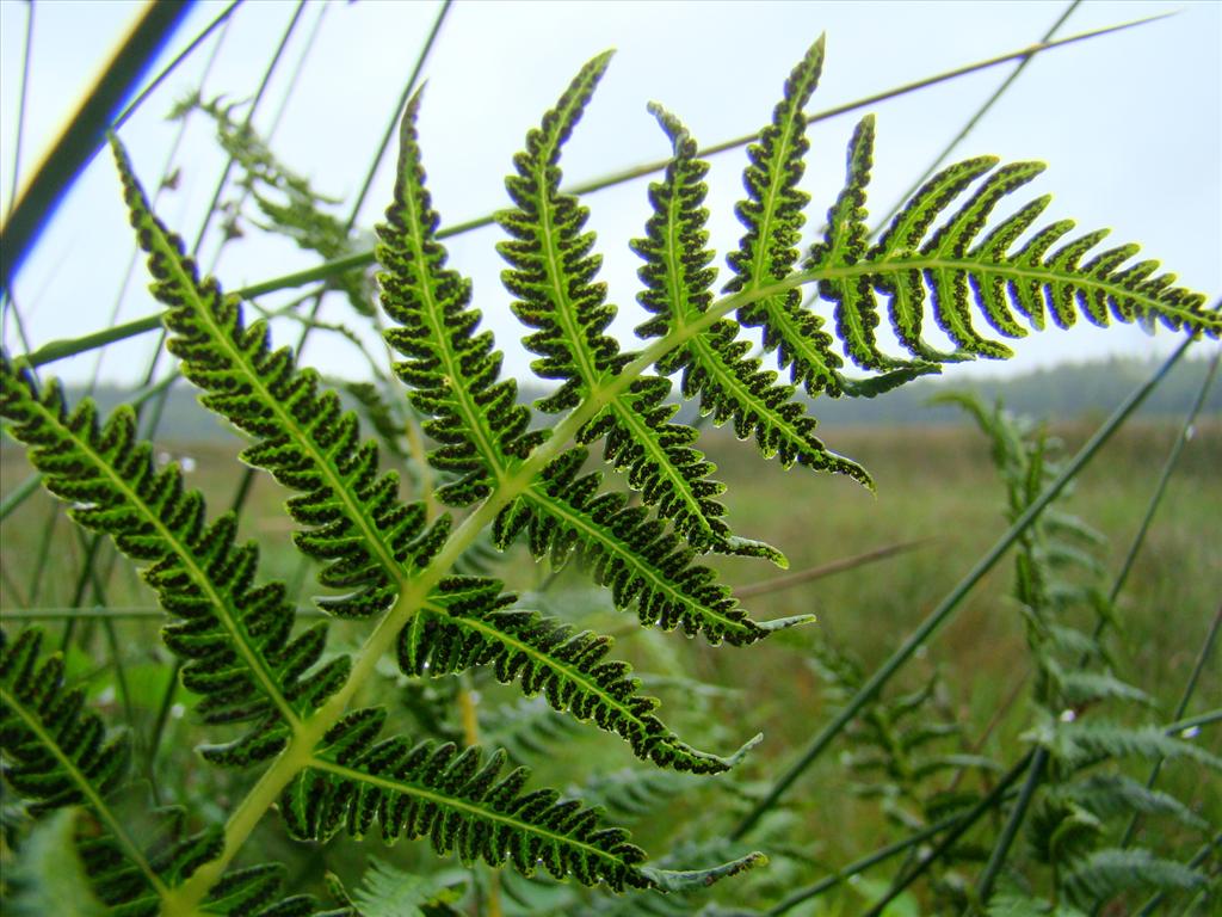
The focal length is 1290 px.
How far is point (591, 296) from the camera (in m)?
0.131
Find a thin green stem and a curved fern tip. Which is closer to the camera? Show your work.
Thin green stem: at (955, 596), depth ~ 22.6 cm
Curved fern tip: at (702, 874), depth ~ 12.4 cm
Depths: 12.4 < 22.6
Answer: curved fern tip
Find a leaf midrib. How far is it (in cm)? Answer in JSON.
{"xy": [445, 342], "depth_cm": 12.9}
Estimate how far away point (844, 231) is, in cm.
13.3
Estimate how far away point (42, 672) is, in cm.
11.8
